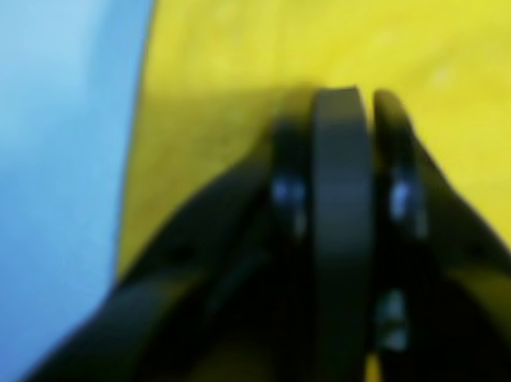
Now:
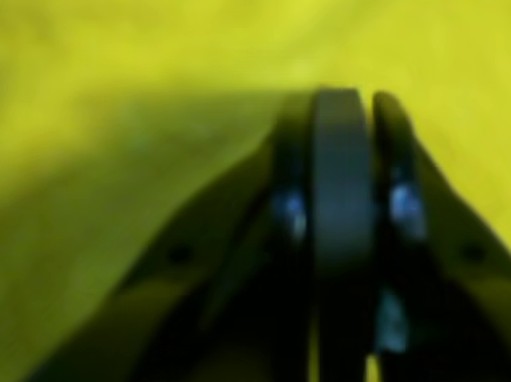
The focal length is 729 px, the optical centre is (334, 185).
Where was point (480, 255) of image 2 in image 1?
on the gripper
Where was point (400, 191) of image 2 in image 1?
on the gripper
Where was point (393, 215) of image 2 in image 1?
on the gripper
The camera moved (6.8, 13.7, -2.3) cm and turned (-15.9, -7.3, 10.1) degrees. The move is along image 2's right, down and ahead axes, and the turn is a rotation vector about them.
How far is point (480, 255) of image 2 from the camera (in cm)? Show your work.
In image 1: it moves with the camera, so can't triangulate
Depth by eye ≈ 8.6 cm
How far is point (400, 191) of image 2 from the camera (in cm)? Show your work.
In image 1: it moves with the camera, so can't triangulate
Depth by eye ≈ 9.3 cm
